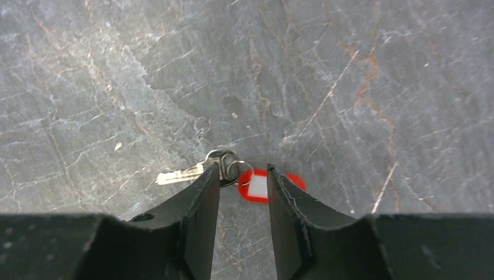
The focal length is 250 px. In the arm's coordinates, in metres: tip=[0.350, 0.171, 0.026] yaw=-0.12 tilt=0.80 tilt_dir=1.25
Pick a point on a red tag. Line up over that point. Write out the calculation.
Red tag: at (253, 189)
Spot straight below the gripper: (237, 163)
Offset right in the image: about 0.009 m
Offset up in the image: about -0.018 m
Image right, in the arm's axes = (cos(yaw), sin(yaw)) = (cos(-0.12), sin(-0.12)) = (0.993, -0.120)
Image up, in the arm's axes = (-sin(yaw), cos(yaw)) = (0.120, 0.993)
Move = offset right * image right + offset up * image up = 0.009 * (0.993, -0.120) + (-0.018) * (0.120, 0.993) = (0.007, -0.019) m
Target = tip + move = (0.350, 0.171) + (0.007, -0.019) = (0.357, 0.152) m
Length of the move = sqrt(0.007^2 + (-0.019)^2) = 0.02025 m
Lined up before moving (within 0.02 m)? 0.02025 >= 0.02, so no
